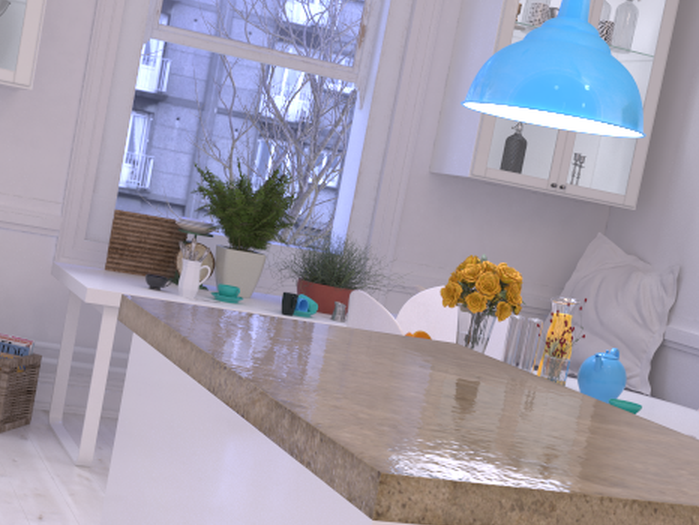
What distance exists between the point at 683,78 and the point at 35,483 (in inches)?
131

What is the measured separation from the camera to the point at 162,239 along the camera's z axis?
203 inches

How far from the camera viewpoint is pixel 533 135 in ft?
18.3

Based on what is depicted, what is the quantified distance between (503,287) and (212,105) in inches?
210

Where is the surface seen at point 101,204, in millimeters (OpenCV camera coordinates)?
(-1009, -234, 5398)

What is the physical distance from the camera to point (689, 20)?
232 inches

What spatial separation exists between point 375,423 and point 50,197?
13.3 ft

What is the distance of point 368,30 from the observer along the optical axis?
5.83 meters

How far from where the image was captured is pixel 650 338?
18.6 feet

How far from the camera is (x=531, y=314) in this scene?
614 cm

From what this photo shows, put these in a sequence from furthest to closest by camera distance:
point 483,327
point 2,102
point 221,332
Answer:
point 2,102
point 483,327
point 221,332

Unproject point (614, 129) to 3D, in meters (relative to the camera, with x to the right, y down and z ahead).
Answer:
(0.83, -0.42, 4.24)

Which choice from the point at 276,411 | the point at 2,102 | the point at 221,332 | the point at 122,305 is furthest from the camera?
the point at 2,102

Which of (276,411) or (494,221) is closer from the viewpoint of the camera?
(276,411)

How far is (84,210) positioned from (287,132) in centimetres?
229

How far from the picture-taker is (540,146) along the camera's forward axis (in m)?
5.61

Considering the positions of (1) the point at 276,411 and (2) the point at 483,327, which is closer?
(1) the point at 276,411

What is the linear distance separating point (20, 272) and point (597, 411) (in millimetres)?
3754

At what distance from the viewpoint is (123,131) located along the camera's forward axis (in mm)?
5397

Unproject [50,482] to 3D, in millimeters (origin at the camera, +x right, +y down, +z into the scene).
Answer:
(-958, 703, 4215)

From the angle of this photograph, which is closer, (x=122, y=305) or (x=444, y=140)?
(x=122, y=305)

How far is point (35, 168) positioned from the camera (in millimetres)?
5252

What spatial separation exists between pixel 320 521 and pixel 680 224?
4.64 m
